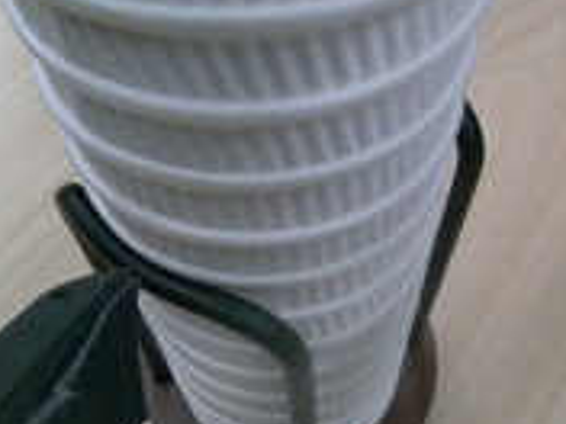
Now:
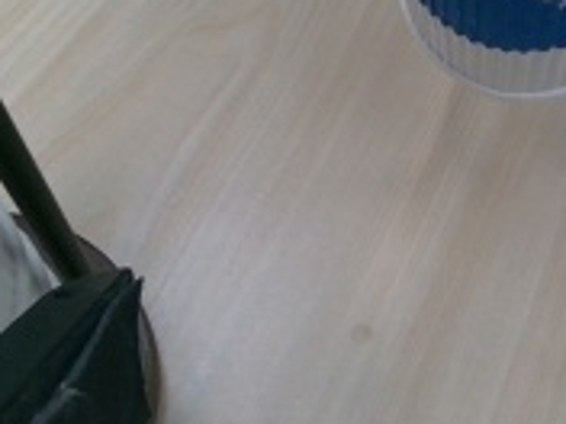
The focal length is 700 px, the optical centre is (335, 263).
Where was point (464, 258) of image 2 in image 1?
out of view
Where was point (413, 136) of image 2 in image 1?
out of view
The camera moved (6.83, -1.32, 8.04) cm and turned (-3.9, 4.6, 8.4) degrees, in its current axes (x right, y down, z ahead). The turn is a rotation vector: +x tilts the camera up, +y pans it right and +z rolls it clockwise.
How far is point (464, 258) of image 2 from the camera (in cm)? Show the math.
In image 1: out of view, so can't triangulate
Depth by eye ≈ 21.8 cm
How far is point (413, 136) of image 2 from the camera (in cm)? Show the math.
In image 1: out of view, so can't triangulate
Depth by eye ≈ 23.9 cm
